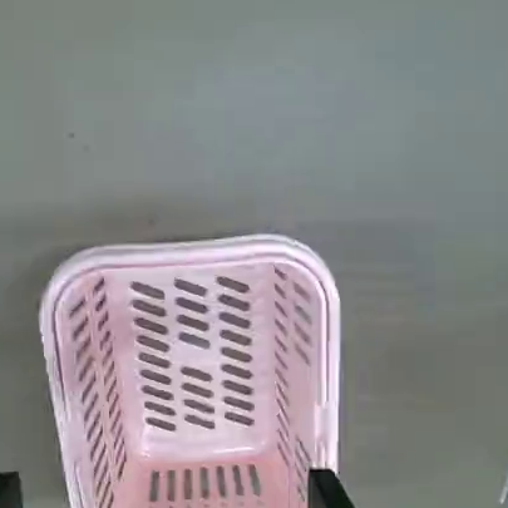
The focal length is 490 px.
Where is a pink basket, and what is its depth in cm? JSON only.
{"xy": [192, 351], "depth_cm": 49.0}
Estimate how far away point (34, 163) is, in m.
0.439
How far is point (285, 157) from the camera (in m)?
0.442
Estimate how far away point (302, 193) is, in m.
0.451
